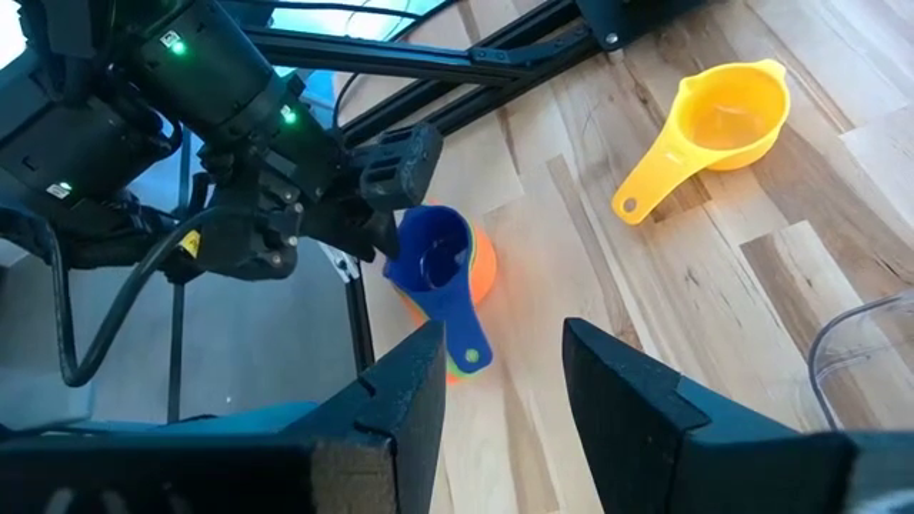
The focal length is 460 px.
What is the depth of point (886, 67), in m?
0.319
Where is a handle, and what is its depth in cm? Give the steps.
Position in the image: (674, 159)
Endpoints: (630, 223), (688, 146)
Apparent size = √((688 − 630)² + (223 − 146)²) = 96 px
Real size ≈ 6.6 cm
Depth = focal length × real size / apparent size = 460 × 6.6 / 96 = 31.6 cm
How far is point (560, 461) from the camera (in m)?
0.333
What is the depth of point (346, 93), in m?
0.569
